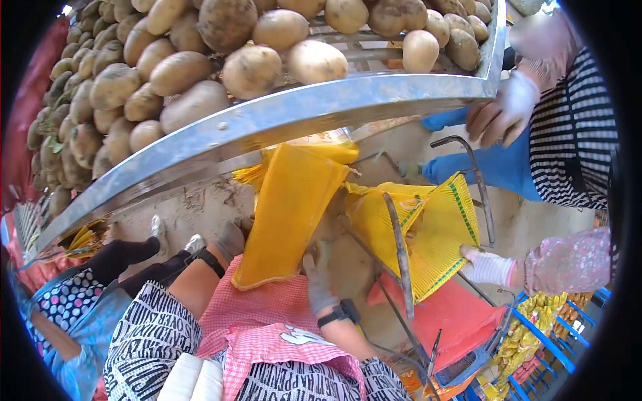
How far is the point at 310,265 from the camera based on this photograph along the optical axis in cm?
43.0

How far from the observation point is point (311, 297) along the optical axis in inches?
16.71

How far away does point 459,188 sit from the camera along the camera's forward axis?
332 mm

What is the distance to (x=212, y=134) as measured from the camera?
0.13 metres

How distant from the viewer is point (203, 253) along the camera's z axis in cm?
37.9

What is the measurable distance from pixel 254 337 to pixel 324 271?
260 millimetres

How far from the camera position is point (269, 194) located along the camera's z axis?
0.40m

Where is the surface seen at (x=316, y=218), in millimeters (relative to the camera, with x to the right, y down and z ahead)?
(10, 46, 474)

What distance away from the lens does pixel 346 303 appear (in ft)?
1.45

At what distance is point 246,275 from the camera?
44.7 cm

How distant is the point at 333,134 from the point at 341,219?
0.44m

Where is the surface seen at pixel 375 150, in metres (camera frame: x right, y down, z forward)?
(0.315, -0.240, 0.962)

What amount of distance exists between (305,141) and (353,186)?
402 mm

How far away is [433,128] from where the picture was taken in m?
0.85

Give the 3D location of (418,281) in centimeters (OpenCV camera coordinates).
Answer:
(24.1, 18.9, 39.1)
